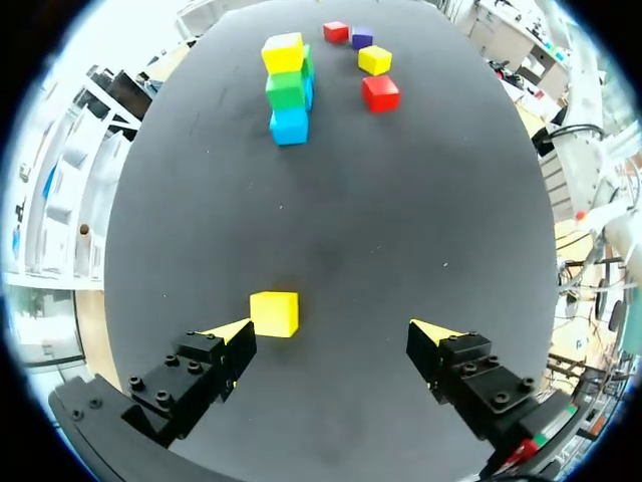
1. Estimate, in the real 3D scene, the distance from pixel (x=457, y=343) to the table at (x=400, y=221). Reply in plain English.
About 12.6 centimeters.
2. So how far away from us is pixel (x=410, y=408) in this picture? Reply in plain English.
The camera is 14.9 centimeters from pixel (x=410, y=408).
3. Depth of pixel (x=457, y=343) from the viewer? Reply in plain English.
Depth: 6.5 centimeters.
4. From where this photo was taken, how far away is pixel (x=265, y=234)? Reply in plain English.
About 18.1 centimeters.
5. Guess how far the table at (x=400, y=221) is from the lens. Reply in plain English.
Estimated at 17.6 centimeters.
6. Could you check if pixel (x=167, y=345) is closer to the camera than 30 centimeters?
yes
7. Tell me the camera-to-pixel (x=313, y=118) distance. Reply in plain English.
19.6 centimeters or so.
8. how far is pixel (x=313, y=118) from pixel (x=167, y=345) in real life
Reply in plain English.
About 30.5 centimeters.
